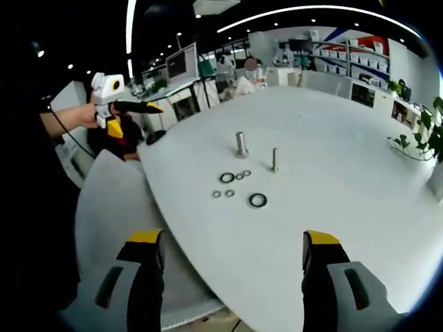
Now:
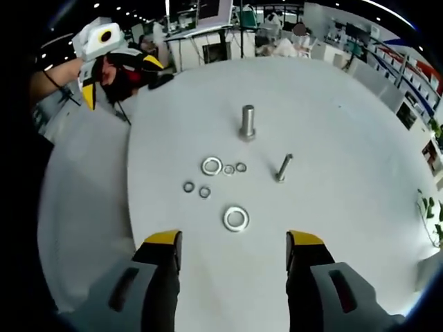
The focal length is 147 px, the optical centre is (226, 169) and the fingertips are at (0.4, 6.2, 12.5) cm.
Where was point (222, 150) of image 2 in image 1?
[229, 167]
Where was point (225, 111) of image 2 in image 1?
[220, 143]
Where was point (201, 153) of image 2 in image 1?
[215, 173]
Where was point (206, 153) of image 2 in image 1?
[219, 172]
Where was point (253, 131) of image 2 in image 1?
[246, 150]
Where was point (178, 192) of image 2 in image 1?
[210, 199]
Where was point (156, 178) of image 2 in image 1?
[187, 197]
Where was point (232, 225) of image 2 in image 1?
[256, 205]
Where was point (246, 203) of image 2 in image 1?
[261, 191]
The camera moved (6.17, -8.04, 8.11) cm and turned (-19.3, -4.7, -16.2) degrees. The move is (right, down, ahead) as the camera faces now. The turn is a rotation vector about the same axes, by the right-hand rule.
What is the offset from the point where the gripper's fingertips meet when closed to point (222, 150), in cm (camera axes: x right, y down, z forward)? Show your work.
Same point in image 1: (229, 167)
Lens distortion: small
Corrected for the turn = (229, 167) rotated by (19.3, 4.7, 16.2) degrees = (249, 119)
Disparity in y = 119 - 150 = -31 px
Pixels from centre = 119 - 169 = -50 px
Depth = (focal length * move down - pixels from centre * move ahead) / disparity = (147 * (-8.04) - (-50) * 8.11) / (-31) = (-1181.88 - (-405.5)) / (-31) = -776.38 / (-31) = 25.0 cm
Right of the camera = (x - centre x) * depth / focal length = (222 - 226) * 25.0 / 147 = -0.7 cm
Down from the camera = (y - centre y) * depth / focal length = (150 - 169) * 25.0 / 147 = -3.2 cm
From the fingertips = (right, down, depth) - fingertips = (-0.7, -3.2, 25.0) - (0.4, 6.2, 12.5) = (-1.1, -9.4, 12.5) cm
Between the fingers? no
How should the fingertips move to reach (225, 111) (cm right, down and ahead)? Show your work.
Same point in image 1: (220, 143)
Lens distortion: small
Corrected for the turn = (220, 143) rotated by (19.3, 4.7, 16.2) degrees = (248, 88)
Disparity in x = 248 - 225 = 23 px
Pixels from centre = 248 - 226 = 22 px
Depth = (focal length * move right - pixels from centre * move ahead) / disparity = (147 * 6.17 - 22 * 8.11) / 23 = (906.99 - 178.42) / 23 = 728.57 / 23 = 31.7 cm
Right of the camera ≈ -0.2 cm
Down from the camera ≈ -13.3 cm
From the fingertips = (right, down, depth) - fingertips = (-0.2, -13.3, 31.7) - (0.4, 6.2, 12.5) = (-0.6, -19.5, 19.2) cm
Between the fingers? no
